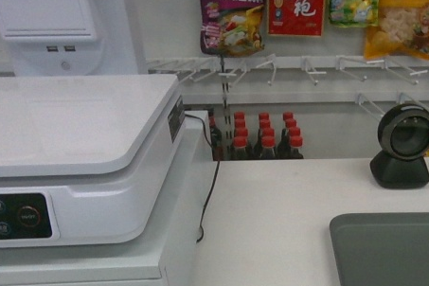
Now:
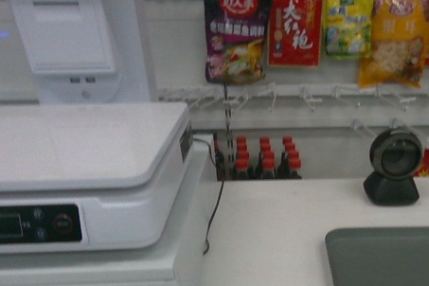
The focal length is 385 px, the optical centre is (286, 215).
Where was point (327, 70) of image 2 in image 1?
[331, 40]
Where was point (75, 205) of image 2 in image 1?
[42, 195]
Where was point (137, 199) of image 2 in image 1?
[115, 187]
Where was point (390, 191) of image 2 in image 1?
[399, 173]
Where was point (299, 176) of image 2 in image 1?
[301, 155]
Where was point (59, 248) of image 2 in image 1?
[26, 244]
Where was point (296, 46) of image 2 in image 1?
[298, 14]
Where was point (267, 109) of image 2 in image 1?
[267, 82]
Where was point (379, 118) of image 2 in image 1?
[385, 93]
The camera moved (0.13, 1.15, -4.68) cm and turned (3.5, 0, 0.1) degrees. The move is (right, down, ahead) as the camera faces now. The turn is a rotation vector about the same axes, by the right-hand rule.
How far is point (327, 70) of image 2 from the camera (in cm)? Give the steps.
Match in image 1: (331, 40)
Lens distortion: small
Without the rotation = (331, 40) rotated by (-3.5, 0, -0.1) degrees = (330, 68)
Shift in x = 330 - 327 = 3 px, too small to triangulate
Estimated depth ~ 112.5 cm
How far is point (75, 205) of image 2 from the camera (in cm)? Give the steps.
Match in image 1: (42, 195)
Lens distortion: small
Without the rotation = (42, 195) rotated by (-3.5, 0, -0.1) degrees = (42, 219)
Shift in x = 42 - 75 = -33 px
Pixels from centre = 42 - 286 = -244 px
Depth = (focal length * move right - pixels from centre * move ahead) / shift = (385 * 0.13 - (-244) * (-4.68)) / (-33) = (50.05 - 1141.92) / (-33) = -1091.87 / (-33) = 33.1 cm
